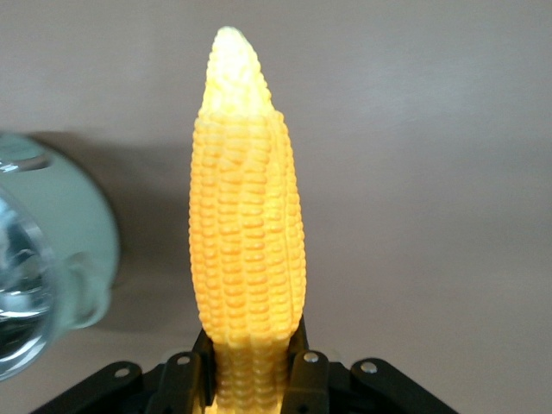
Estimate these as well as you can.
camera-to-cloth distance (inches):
Cloth not found.
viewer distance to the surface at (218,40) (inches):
5
